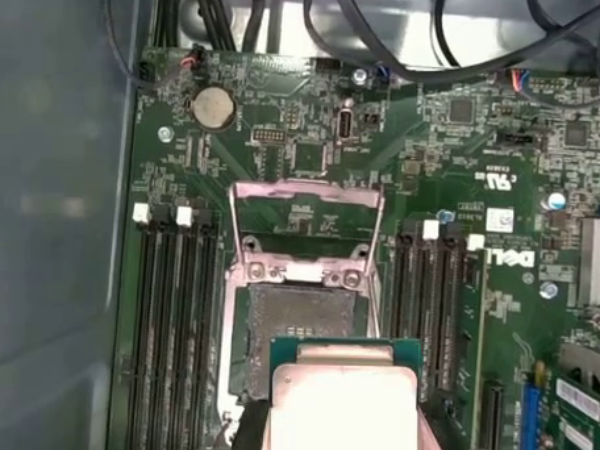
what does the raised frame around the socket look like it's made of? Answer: it looks like it's made of shiny metal.
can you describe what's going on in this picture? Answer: a chip with a shiny metal lid is being held over an open socket on a green dell circuit board. there are long dark slots on both sides of the socket, and a round coin battery sits near the top left. several black cables run along the top of the case.
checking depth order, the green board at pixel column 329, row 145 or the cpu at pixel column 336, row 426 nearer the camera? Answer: cpu
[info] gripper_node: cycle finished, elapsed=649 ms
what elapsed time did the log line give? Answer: 649 ms
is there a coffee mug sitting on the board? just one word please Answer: no
